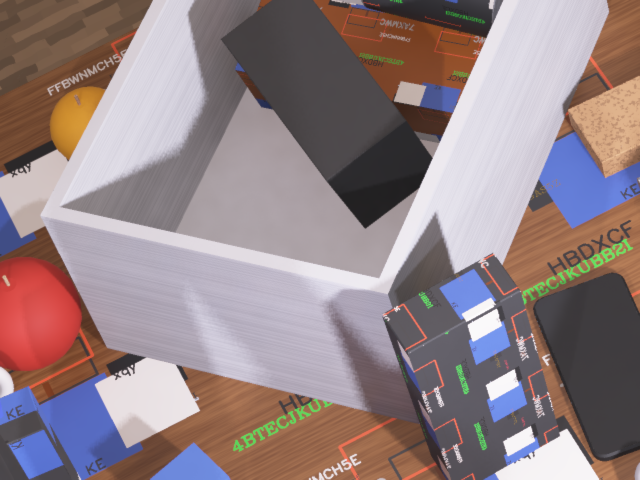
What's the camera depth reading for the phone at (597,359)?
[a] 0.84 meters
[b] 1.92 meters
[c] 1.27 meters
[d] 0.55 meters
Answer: b
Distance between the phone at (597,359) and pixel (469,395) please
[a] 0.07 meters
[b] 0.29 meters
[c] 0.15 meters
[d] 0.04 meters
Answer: c
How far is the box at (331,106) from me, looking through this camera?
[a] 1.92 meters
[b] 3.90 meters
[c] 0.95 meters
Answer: a
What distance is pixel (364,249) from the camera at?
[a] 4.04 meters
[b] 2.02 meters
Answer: b
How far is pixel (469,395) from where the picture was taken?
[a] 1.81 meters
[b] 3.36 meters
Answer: a
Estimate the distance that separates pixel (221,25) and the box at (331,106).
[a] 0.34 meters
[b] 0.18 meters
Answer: b
